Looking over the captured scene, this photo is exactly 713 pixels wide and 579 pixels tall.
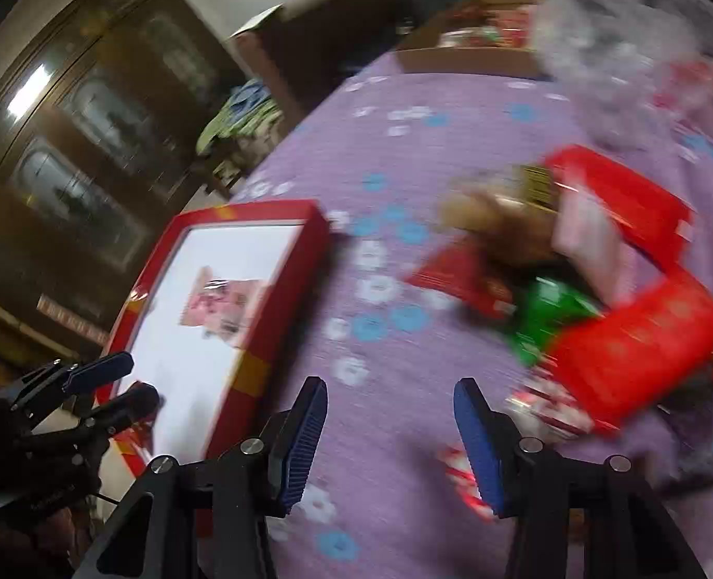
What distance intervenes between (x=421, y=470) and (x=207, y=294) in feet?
0.650

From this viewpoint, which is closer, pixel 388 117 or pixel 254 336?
pixel 254 336

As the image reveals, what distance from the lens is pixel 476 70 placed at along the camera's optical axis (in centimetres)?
28.5

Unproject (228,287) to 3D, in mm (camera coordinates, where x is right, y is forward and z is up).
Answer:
(-97, 229, 2)

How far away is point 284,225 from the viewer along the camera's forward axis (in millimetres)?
271

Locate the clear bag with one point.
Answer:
[638, 48]

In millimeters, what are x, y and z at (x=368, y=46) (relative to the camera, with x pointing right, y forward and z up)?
(25, 1128, 1089)

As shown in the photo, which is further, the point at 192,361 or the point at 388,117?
the point at 388,117

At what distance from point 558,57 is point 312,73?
126.1cm

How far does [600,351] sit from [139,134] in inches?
125.68

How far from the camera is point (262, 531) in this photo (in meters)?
0.051

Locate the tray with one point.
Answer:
[274,266]

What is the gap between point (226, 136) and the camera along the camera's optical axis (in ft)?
5.130

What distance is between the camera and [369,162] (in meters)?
0.280

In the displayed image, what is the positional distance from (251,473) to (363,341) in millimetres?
131

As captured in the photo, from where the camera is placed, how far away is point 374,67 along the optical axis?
0.396 meters

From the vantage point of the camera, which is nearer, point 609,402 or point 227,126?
point 609,402

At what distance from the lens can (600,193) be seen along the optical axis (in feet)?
0.487

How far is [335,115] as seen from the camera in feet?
1.167
